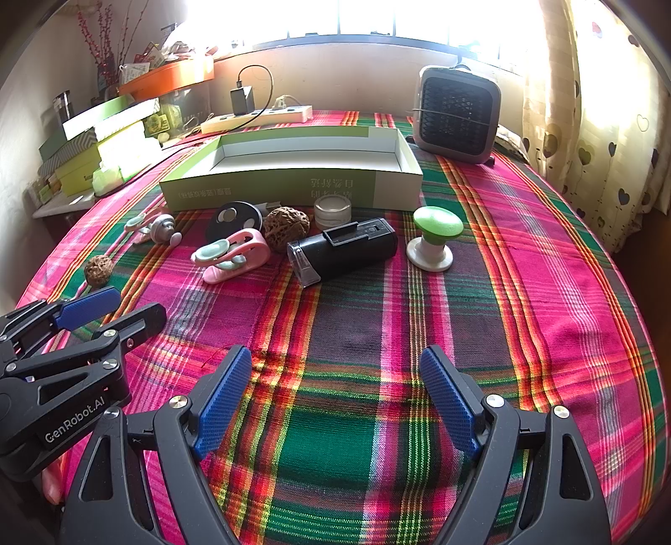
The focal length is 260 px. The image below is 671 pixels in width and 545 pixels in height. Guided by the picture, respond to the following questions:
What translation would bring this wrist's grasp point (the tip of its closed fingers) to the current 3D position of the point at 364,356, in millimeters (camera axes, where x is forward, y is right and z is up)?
(-7, 14, 0)

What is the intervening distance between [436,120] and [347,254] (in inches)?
10.39

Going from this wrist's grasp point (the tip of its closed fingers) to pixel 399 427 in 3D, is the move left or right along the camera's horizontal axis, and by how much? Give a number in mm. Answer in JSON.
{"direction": "right", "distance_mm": 27}

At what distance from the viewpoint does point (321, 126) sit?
0.281 meters

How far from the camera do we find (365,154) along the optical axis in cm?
29.1

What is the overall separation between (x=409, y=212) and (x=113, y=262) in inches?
10.80

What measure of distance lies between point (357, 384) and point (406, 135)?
419 mm

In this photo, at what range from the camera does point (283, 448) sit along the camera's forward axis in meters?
0.091

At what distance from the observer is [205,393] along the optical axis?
0.245 ft

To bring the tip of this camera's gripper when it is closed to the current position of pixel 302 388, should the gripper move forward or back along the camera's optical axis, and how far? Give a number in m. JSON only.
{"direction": "back", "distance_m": 0.019}

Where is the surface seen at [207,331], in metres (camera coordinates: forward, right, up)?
(0.131, -0.071, -0.028)

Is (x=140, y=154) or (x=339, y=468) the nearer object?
(x=339, y=468)

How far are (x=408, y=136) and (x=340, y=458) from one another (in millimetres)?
418

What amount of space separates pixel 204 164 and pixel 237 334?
0.809ft

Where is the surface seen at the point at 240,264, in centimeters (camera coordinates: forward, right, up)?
(15.9, -6.0, 1.1)

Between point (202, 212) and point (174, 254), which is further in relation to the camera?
point (202, 212)

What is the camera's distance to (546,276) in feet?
0.506

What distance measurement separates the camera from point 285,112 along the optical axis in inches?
16.96

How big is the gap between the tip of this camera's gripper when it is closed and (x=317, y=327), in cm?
1.6

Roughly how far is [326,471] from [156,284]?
163mm

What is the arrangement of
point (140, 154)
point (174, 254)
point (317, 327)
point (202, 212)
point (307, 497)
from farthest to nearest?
point (140, 154)
point (202, 212)
point (174, 254)
point (317, 327)
point (307, 497)

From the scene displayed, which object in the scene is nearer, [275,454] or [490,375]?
[275,454]

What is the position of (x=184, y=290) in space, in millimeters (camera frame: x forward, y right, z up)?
(152, -99, -6)

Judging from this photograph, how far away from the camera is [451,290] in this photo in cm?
14.9

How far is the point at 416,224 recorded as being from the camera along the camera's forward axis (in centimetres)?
14.7

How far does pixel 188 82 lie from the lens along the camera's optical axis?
1.403 ft

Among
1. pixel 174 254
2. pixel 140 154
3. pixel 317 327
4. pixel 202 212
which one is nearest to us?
pixel 317 327
